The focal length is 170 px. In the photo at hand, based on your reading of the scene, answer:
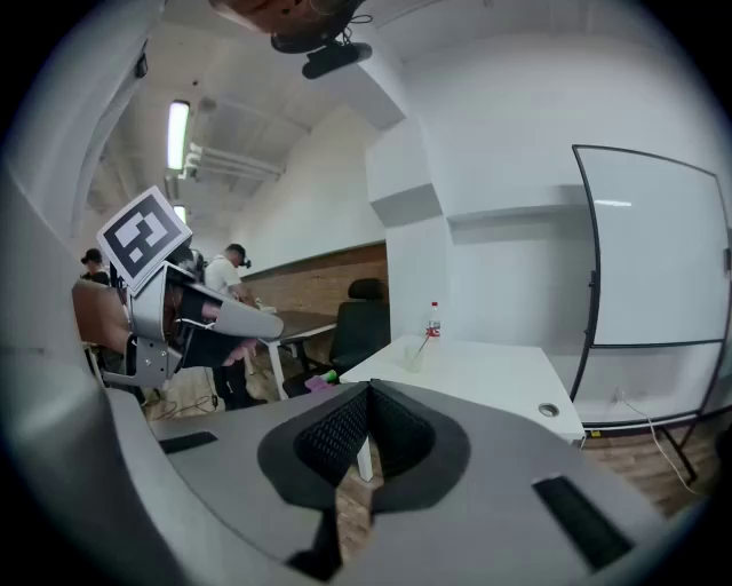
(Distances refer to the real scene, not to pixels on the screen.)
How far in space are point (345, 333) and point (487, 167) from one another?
4.764ft

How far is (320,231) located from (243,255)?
74.4 cm

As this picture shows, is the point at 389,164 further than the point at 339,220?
No

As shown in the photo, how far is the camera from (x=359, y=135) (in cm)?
122.1

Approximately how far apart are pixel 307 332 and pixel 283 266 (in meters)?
1.307

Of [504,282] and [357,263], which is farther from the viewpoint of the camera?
[357,263]

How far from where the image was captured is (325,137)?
1476mm

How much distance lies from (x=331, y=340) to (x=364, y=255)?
3.335ft

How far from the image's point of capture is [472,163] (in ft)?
2.440

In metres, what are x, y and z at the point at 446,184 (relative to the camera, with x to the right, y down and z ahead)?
(0.454, -0.621, 0.853)

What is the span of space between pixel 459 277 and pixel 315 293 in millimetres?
1502

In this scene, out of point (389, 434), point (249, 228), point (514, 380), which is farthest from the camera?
point (249, 228)

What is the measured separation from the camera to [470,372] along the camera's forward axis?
55.0cm

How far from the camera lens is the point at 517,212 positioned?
71.8 centimetres

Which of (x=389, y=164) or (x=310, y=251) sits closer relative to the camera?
(x=389, y=164)

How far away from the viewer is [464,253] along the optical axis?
3.184 ft

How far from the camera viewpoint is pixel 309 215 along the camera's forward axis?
169.2cm

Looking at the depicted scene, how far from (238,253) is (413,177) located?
142.5 cm

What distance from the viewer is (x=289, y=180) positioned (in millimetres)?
1904

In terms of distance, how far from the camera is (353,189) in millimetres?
1311

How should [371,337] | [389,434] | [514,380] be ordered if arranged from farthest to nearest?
1. [371,337]
2. [514,380]
3. [389,434]

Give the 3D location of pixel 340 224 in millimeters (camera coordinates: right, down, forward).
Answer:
(-240, -588, 1435)

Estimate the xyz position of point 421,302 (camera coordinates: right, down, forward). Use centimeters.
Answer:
(32.0, 6.2, 100.4)
